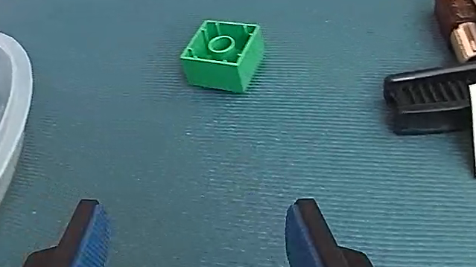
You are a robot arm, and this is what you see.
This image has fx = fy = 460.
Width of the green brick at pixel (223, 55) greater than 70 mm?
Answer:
No
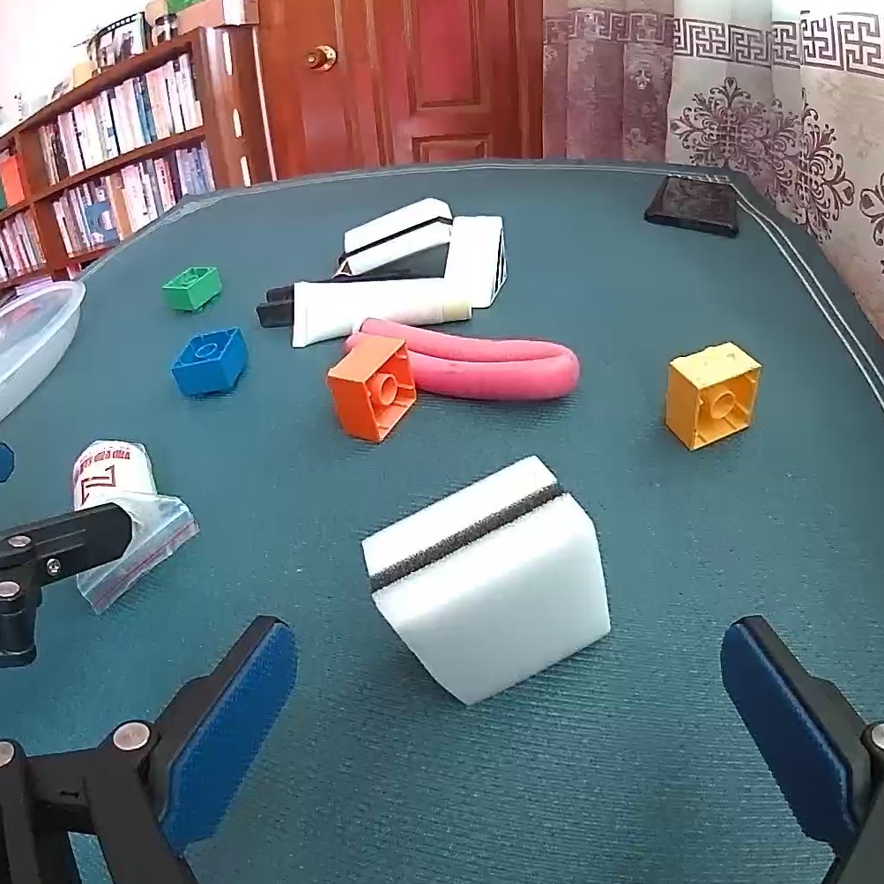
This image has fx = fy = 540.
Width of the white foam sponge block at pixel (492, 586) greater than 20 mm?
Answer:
Yes
